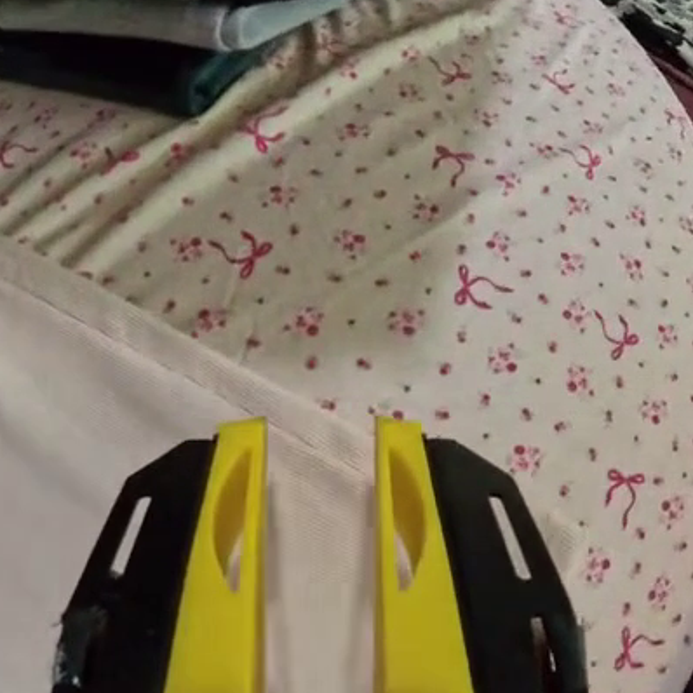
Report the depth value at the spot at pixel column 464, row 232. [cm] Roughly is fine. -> about 26 centimetres
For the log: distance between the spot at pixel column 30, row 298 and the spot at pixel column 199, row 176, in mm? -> about 111 millimetres
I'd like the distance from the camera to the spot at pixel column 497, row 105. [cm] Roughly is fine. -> about 30 centimetres
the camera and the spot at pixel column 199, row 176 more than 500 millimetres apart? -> no
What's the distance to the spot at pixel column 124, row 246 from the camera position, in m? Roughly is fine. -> about 0.24 metres
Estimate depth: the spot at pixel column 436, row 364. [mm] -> about 230 millimetres
